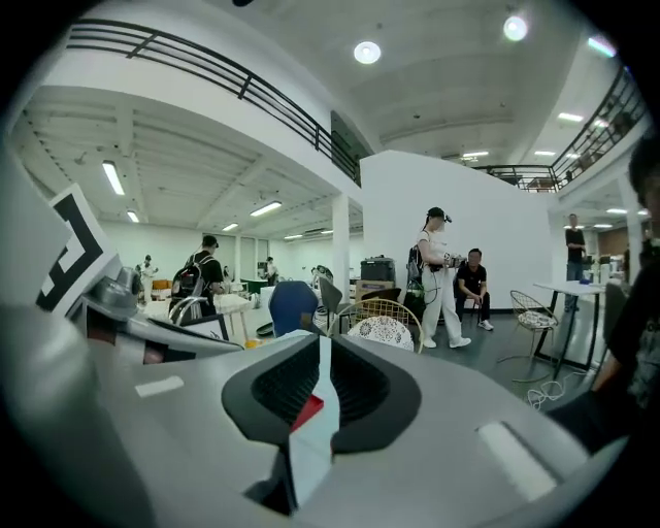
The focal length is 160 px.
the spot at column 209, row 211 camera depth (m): 3.5
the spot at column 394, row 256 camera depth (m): 3.0
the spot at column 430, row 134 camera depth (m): 4.1
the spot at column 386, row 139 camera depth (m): 4.9
